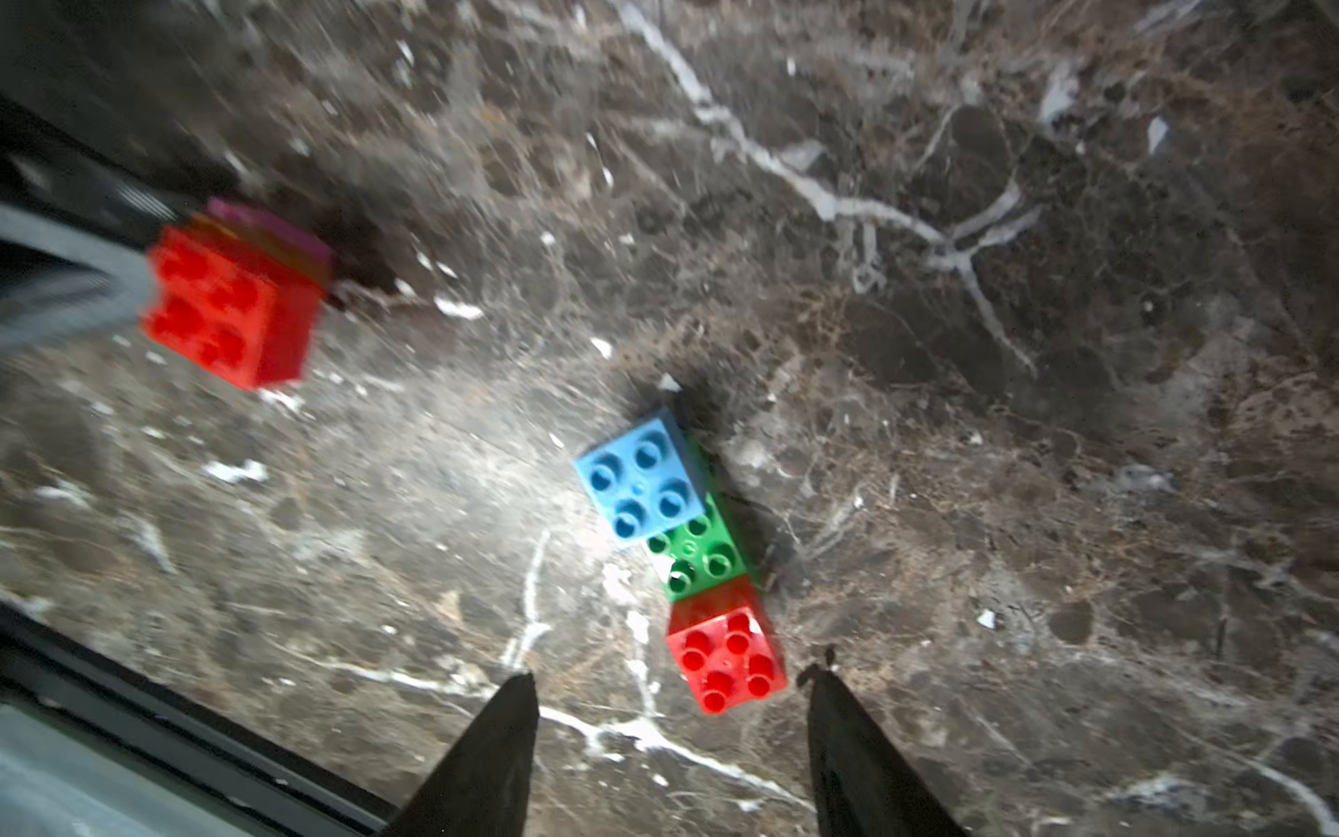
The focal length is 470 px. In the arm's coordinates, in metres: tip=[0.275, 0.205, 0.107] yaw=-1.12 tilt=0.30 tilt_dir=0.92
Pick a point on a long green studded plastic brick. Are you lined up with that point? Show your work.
Long green studded plastic brick: at (698, 554)
Spot straight below the gripper: (694, 539)
Offset right in the picture ≈ 0.001 m
Offset up in the picture ≈ -0.006 m
Picture right, in the arm's axes = (cos(yaw), sin(yaw)) = (cos(-1.12), sin(-1.12)) = (0.436, -0.900)
Picture up, in the arm's axes = (-sin(yaw), cos(yaw)) = (0.900, 0.436)
Move = offset right × picture right + offset up × picture up = 0.001 × (0.436, -0.900) + (-0.006) × (0.900, 0.436) = (-0.005, -0.004) m
Goal = tip + move = (0.275, 0.205) + (-0.005, -0.004) = (0.270, 0.201) m
Distance to move = √((-0.005)² + (-0.004)²) = 0.006 m
Lined up (within 0.02 m)? 0.006 < 0.02, so yes
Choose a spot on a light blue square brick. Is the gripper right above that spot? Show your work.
Light blue square brick: at (642, 478)
Spot straight below the gripper: (694, 539)
Offset right in the picture ≈ -0.016 m
Offset up in the picture ≈ 0.025 m
Picture right, in the arm's axes = (cos(yaw), sin(yaw)) = (cos(-1.12), sin(-1.12)) = (0.436, -0.900)
Picture up, in the arm's axes = (-sin(yaw), cos(yaw)) = (0.900, 0.436)
Move = offset right × picture right + offset up × picture up = -0.016 × (0.436, -0.900) + 0.025 × (0.900, 0.436) = (0.016, 0.025) m
Goal = tip + move = (0.275, 0.205) + (0.016, 0.025) = (0.291, 0.230) m
Distance to move = √(0.016² + 0.025²) = 0.030 m
Lined up (within 0.02 m)? 0.030 ≥ 0.02, so no
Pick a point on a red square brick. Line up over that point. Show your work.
Red square brick: at (729, 662)
Spot straight below the gripper: (694, 539)
Offset right in the picture ≈ 0.013 m
Offset up in the picture ≈ -0.034 m
Picture right, in the arm's axes = (cos(yaw), sin(yaw)) = (cos(-1.12), sin(-1.12)) = (0.436, -0.900)
Picture up, in the arm's axes = (-sin(yaw), cos(yaw)) = (0.900, 0.436)
Move = offset right × picture right + offset up × picture up = 0.013 × (0.436, -0.900) + (-0.034) × (0.900, 0.436) = (-0.025, -0.027) m
Goal = tip + move = (0.275, 0.205) + (-0.025, -0.027) = (0.250, 0.178) m
Distance to move = √((-0.025)² + (-0.027)²) = 0.037 m
Already lined up (within 0.02 m)? 0.037 ≥ 0.02, so no
